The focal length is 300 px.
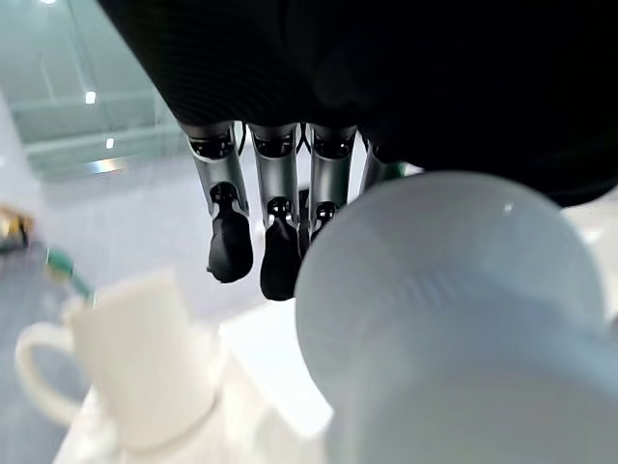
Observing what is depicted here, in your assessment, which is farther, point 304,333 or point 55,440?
point 55,440

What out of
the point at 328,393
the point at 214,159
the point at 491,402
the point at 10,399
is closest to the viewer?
the point at 491,402

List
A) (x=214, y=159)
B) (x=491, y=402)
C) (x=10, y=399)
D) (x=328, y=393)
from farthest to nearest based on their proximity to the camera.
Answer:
1. (x=10, y=399)
2. (x=214, y=159)
3. (x=328, y=393)
4. (x=491, y=402)

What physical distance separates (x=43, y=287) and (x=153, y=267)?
0.137 meters

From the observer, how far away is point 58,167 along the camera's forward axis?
43.2cm

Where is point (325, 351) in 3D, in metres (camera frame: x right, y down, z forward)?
(0.003, 0.021, 0.062)

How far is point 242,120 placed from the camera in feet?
0.206

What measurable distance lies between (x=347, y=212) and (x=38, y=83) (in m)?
0.579

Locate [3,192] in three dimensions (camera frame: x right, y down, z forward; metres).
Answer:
(-0.422, -0.079, 0.404)

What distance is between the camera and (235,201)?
0.118 metres

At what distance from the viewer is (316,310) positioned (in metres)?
0.068

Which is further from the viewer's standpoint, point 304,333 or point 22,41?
point 22,41

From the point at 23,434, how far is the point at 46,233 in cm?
27.3

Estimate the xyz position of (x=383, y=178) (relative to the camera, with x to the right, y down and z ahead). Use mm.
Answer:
(20, -20, 84)

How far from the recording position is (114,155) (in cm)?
46.3

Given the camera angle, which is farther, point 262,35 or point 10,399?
point 10,399

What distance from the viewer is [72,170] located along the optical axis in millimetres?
439

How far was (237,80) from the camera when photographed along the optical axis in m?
0.048

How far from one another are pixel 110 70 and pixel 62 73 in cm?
6.4

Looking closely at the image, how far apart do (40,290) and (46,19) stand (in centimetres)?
39.6

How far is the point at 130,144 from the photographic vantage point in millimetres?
473

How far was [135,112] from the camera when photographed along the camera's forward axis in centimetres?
47.7

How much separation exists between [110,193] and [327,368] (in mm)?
517
